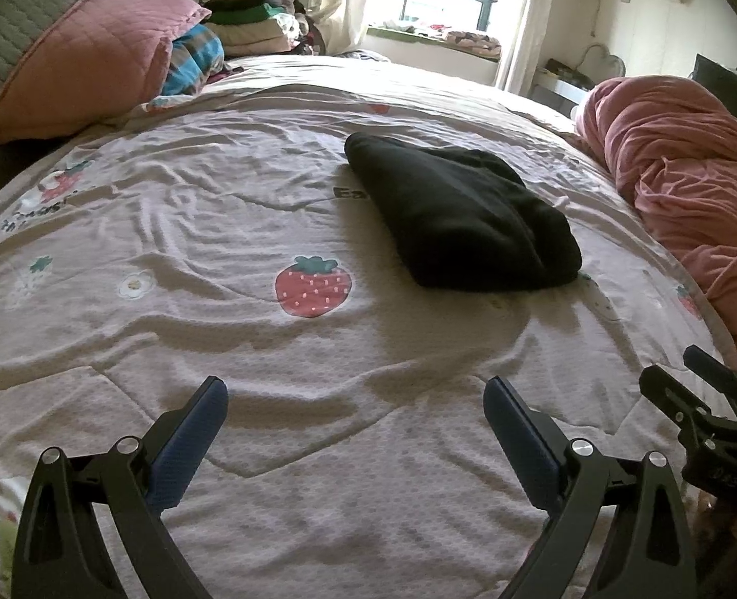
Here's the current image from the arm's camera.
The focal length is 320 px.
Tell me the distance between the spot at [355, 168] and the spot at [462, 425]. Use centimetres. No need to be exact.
~29 centimetres

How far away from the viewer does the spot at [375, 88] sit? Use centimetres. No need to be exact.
~79 centimetres

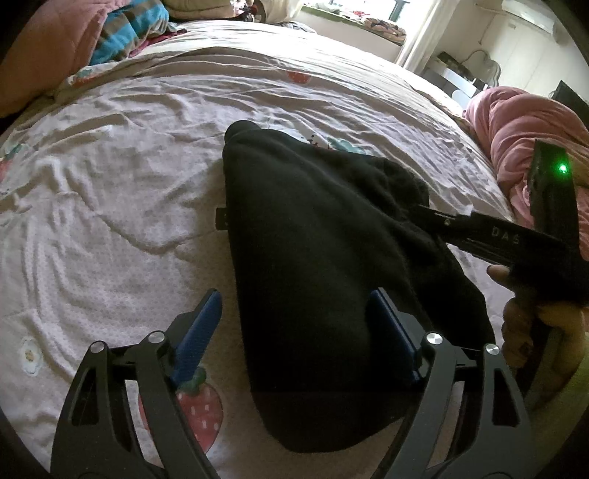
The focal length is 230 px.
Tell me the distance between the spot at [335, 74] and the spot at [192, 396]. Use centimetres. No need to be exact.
~67 centimetres

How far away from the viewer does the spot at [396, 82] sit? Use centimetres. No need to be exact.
~71 centimetres

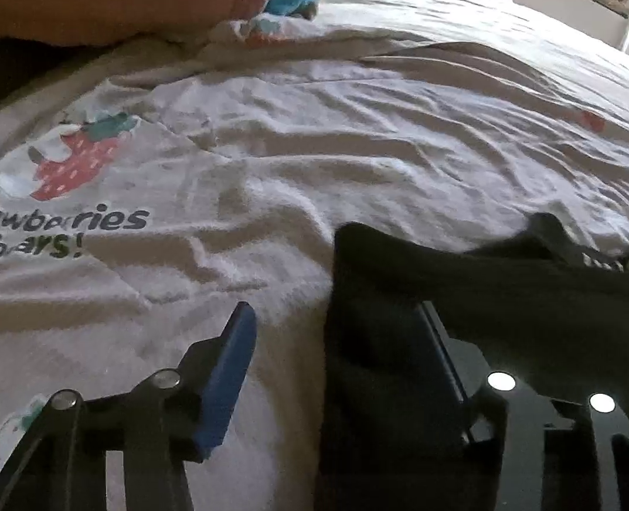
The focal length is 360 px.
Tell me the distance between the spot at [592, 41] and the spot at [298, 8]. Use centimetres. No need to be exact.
~133 centimetres

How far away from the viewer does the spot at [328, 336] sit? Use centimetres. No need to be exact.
~17 centimetres

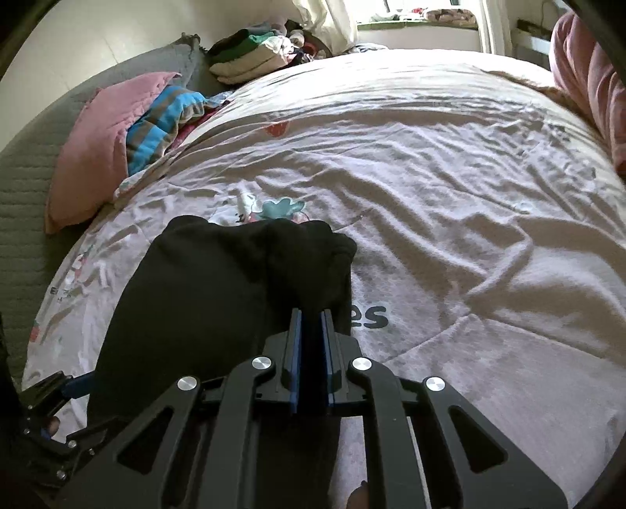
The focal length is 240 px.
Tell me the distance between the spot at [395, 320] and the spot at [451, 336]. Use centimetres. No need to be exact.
~4 centimetres

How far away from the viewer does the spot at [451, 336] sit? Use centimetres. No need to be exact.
~13 centimetres

